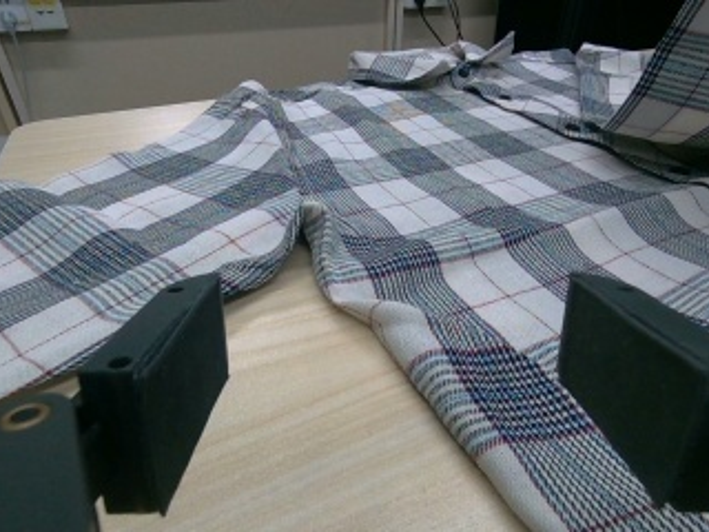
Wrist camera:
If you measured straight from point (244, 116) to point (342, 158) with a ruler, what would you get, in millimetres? 92mm
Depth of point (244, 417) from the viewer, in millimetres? 157mm
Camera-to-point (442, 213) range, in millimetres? 260mm
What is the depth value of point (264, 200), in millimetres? 270mm
